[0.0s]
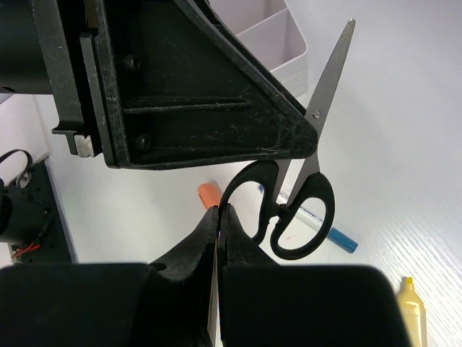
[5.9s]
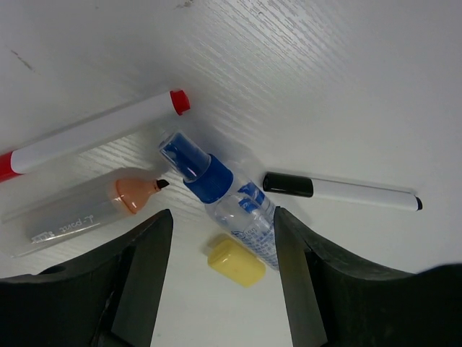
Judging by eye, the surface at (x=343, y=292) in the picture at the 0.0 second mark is 0.03 meters from the camera.
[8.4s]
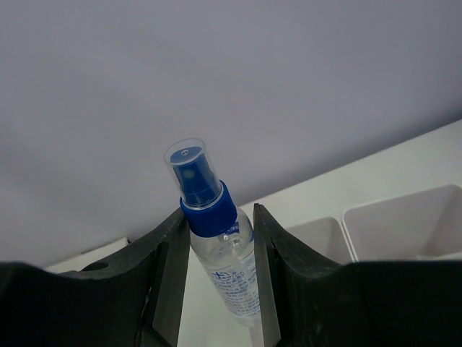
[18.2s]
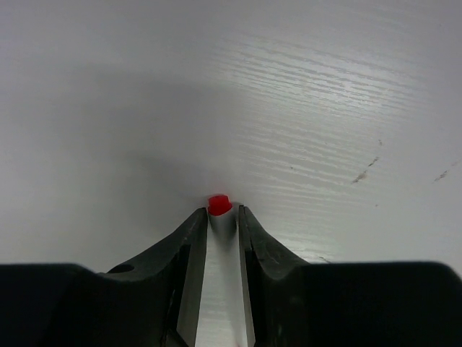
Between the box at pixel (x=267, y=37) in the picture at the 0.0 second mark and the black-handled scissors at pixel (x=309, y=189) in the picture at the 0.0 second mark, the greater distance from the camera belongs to the box.
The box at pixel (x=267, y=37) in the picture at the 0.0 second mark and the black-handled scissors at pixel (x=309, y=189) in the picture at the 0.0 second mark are 0.24 meters apart.
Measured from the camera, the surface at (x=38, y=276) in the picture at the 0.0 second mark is 0.03 meters away.
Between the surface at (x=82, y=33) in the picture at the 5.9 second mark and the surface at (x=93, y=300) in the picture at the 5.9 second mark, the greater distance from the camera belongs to the surface at (x=82, y=33) in the picture at the 5.9 second mark.
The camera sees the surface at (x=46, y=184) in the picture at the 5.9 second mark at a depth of 0.16 meters.
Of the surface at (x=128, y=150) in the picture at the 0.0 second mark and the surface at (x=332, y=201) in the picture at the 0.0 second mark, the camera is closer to the surface at (x=128, y=150) in the picture at the 0.0 second mark.
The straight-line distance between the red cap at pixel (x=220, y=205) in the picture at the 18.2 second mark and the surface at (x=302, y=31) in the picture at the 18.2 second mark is 0.09 meters.
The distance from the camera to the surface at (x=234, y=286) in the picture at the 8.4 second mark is 0.15 meters.
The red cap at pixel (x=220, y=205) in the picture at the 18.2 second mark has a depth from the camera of 0.15 meters.
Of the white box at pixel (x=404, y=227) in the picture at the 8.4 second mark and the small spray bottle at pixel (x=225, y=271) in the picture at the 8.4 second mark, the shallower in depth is the small spray bottle.
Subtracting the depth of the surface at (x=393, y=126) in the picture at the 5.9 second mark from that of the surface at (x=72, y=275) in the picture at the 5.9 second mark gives -0.12 meters.
